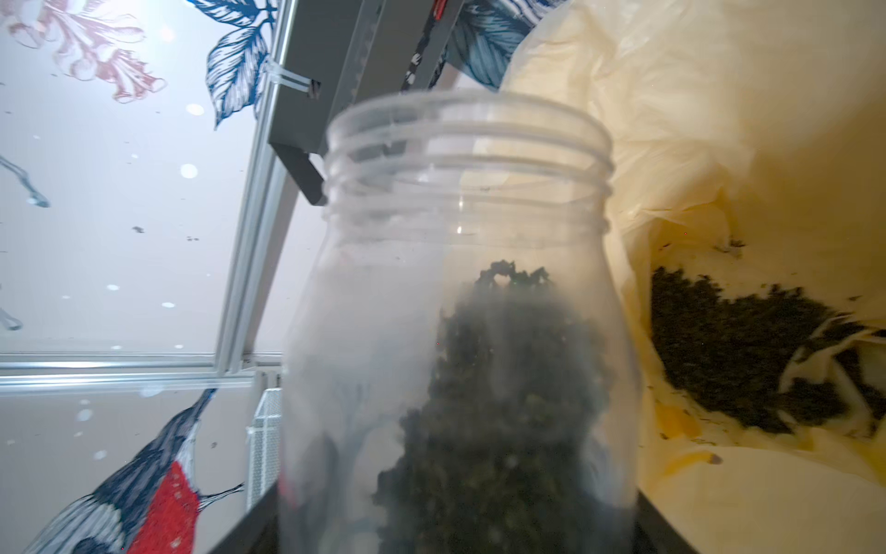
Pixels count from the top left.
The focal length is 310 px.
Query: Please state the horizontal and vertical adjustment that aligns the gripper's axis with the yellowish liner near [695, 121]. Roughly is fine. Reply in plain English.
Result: Aligning the claw with the yellowish liner near [695, 121] in the tool frame takes 169 mm right and 78 mm up.
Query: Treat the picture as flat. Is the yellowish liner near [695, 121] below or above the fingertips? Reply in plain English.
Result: In the picture, the yellowish liner near [695, 121] is above the fingertips.
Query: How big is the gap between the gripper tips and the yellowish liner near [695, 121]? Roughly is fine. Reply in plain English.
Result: The gap from the gripper tips to the yellowish liner near [695, 121] is around 248 mm.
